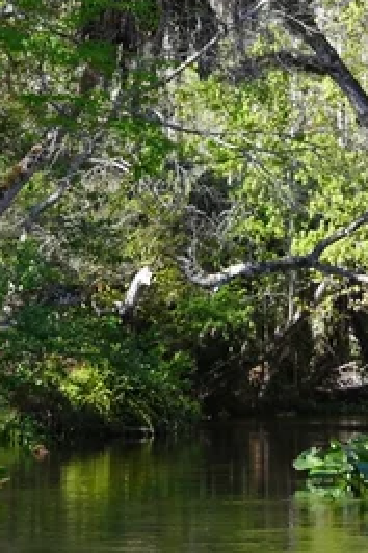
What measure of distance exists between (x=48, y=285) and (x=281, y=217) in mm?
5278

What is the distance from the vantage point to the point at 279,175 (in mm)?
29342

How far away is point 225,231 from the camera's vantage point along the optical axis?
32331mm

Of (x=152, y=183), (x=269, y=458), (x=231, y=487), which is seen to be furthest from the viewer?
(x=152, y=183)

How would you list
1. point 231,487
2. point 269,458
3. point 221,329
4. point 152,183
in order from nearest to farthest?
point 231,487 < point 269,458 < point 152,183 < point 221,329

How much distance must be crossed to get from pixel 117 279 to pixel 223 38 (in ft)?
28.2

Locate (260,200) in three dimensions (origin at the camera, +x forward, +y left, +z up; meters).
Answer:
(32.18, -1.18, 1.16)

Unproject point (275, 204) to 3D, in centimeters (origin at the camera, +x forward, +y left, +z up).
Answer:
(3202, -139, 109)

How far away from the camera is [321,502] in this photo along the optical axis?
18.5 meters

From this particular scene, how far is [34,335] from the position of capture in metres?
20.6

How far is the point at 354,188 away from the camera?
32273 mm

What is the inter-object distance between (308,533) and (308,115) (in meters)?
16.8

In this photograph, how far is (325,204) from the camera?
106 ft

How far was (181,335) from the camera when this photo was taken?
33.6 m

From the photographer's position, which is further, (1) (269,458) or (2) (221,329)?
(2) (221,329)

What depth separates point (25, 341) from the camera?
20.5 m

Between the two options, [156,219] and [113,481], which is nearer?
[113,481]

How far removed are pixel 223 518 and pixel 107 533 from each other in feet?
5.31

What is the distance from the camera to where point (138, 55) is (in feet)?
77.9

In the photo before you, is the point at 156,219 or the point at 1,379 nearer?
the point at 1,379

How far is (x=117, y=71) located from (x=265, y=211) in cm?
1159

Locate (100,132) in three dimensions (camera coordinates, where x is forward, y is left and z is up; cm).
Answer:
(2355, 93, 162)

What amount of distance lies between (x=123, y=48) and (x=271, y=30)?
307cm
